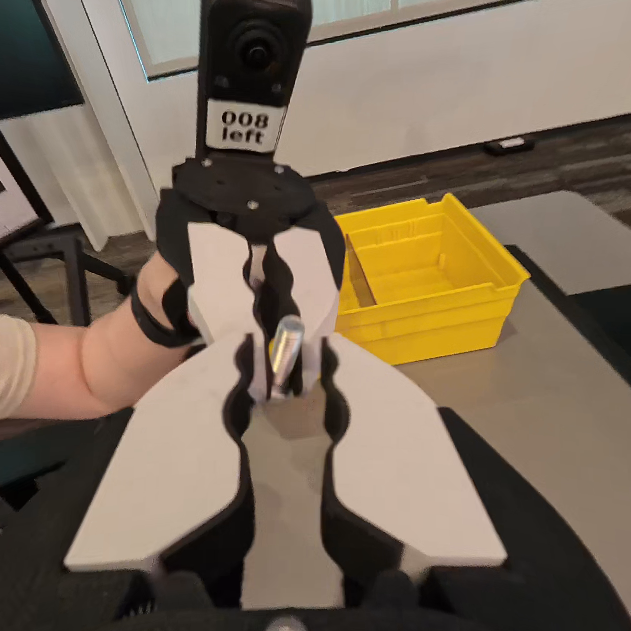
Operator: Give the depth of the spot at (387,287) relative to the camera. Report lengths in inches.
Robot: 23.8 in
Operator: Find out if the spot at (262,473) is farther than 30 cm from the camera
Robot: yes
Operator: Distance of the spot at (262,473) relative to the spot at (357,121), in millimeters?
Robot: 2719 mm
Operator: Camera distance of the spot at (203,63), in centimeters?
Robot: 19.0 cm
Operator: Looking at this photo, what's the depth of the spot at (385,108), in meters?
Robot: 2.712 m
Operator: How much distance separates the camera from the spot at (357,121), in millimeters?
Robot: 2728 mm
